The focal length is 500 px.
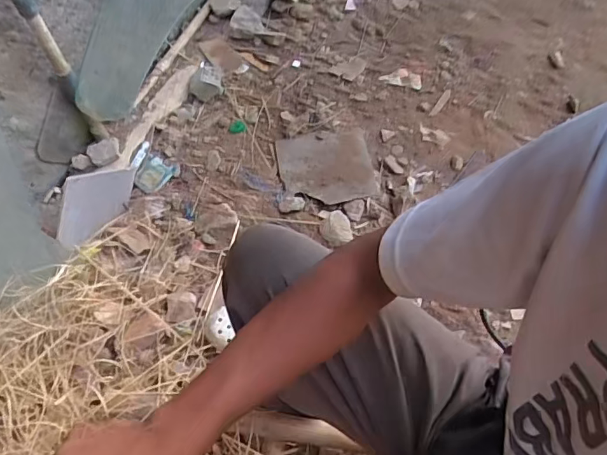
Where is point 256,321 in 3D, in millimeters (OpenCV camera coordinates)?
(-39, 78, 415)

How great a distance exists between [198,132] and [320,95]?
32.3 cm

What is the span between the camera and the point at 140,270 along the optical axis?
1.024 metres

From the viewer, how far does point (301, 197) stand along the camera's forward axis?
113.4 centimetres

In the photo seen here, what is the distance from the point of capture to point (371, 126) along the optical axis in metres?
1.237

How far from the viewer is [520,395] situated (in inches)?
15.12

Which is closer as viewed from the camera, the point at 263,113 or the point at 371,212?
the point at 371,212

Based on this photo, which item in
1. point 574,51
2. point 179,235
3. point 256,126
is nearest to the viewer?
point 179,235

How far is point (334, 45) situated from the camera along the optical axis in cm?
140.4

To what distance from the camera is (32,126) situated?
1.029m

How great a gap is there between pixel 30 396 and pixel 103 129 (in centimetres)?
61.7

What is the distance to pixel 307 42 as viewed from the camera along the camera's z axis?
1.413 meters

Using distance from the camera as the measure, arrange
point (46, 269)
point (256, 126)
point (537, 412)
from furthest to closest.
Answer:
point (256, 126)
point (46, 269)
point (537, 412)

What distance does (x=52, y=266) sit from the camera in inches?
37.19

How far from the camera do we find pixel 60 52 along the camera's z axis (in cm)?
100.7

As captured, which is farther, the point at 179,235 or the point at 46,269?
the point at 179,235

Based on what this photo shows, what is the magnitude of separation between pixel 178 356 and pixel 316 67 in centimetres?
83.0

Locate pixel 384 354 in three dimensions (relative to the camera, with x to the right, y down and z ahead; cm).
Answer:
(8.1, 12.7, 50.3)

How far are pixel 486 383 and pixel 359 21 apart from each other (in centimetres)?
122.9

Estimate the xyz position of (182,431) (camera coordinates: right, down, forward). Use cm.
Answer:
(-9.5, 16.0, 39.4)

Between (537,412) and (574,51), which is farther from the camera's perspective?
(574,51)

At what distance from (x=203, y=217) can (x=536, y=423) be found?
836mm

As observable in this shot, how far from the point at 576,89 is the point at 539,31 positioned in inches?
9.93
